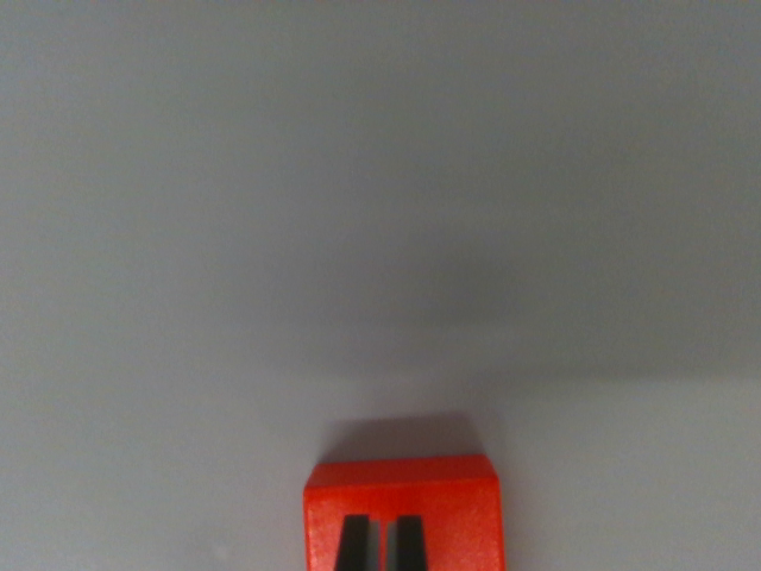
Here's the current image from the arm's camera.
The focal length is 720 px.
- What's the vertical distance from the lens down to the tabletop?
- 179 millimeters
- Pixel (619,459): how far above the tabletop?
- 0 millimeters
